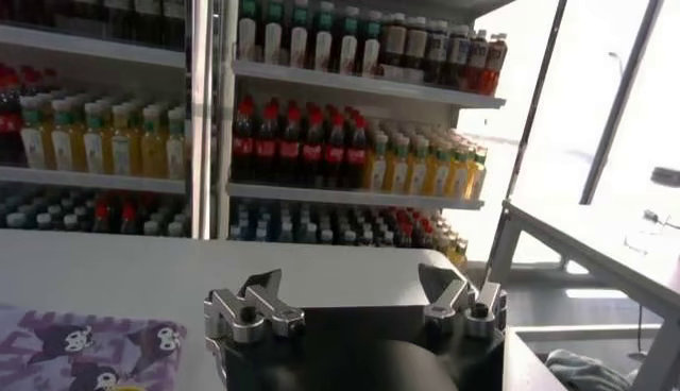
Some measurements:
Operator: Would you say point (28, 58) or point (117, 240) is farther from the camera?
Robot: Point (28, 58) is the more distant one.
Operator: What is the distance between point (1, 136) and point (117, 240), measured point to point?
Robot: Looks like 75.2 cm.
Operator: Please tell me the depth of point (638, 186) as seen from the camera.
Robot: Its depth is about 205.3 cm.
